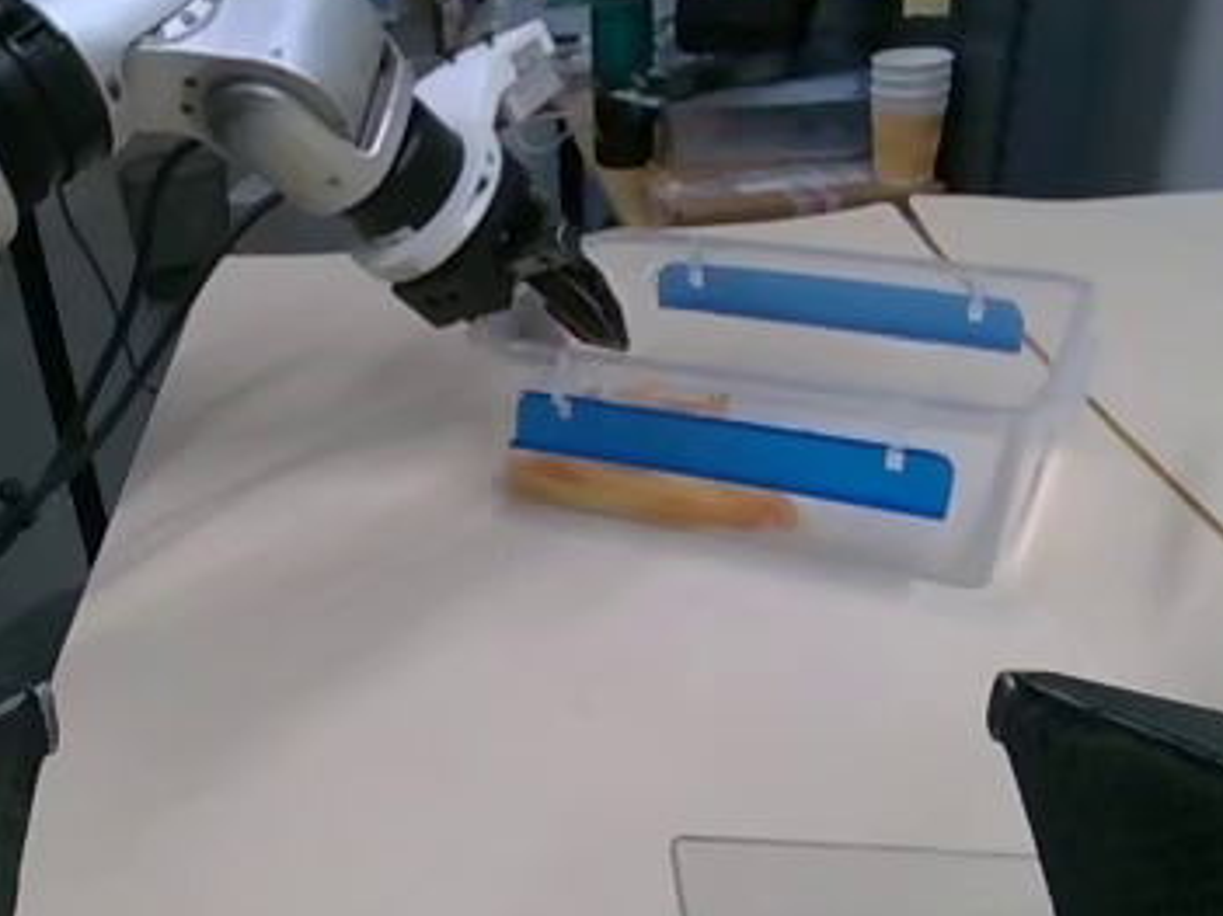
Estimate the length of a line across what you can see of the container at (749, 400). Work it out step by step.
Actual span ≈ 16.7 cm
Edges: (522, 375), (1056, 435)
Apparent span = √((1056 − 522)² + (435 − 375)²) = 537 px
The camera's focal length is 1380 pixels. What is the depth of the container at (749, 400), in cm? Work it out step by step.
Distance = focal length × actual span / apparent span = 1380 × 16.7 / 537 = 42.9 cm
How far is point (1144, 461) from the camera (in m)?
0.501
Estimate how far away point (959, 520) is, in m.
0.425
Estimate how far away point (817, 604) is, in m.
0.436
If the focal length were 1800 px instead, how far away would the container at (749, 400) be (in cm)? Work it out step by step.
Distance = focal length × actual span / apparent span = 1800 × 16.7 / 537 = 56.0 cm
